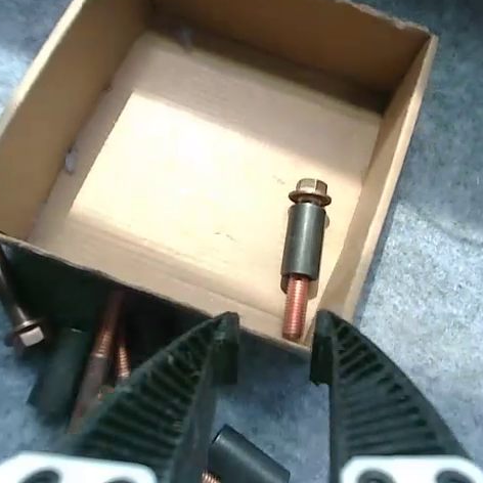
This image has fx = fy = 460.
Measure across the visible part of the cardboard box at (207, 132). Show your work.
Actual size ≈ 15.2 cm
Edges: (30, 67), (390, 199)
Apparent size = √((390 − 30)² + (199 − 67)²) = 383 px
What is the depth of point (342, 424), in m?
0.086
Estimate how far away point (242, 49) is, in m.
0.256
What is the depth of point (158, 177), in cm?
22.9
